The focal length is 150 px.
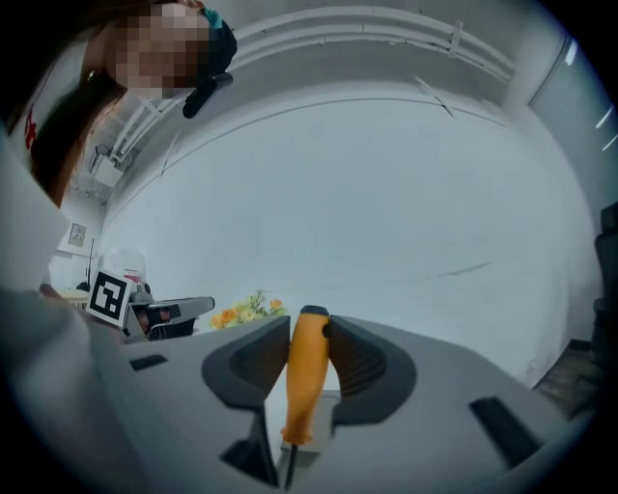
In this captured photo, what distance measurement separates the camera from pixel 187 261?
0.61 metres

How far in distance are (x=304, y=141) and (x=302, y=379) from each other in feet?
2.55

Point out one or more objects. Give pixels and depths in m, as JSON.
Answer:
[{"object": "screwdriver", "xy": [307, 377], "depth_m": 0.086}]

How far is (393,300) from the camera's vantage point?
421 millimetres

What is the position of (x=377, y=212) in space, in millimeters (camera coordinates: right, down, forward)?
(233, -116, 480)

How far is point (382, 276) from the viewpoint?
44.2cm

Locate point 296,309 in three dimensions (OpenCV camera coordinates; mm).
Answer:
(-48, 220, 479)

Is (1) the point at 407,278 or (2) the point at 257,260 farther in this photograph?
(2) the point at 257,260

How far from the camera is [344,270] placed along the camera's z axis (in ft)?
1.55

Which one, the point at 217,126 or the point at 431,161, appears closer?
the point at 431,161

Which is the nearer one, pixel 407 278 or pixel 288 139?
pixel 407 278

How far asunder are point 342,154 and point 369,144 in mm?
135

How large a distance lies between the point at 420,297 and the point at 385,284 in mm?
133

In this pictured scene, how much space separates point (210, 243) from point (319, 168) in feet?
1.93

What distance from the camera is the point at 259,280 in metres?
0.52

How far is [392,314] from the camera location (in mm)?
414

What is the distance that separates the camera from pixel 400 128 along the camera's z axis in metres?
0.51

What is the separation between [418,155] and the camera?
1.567 feet
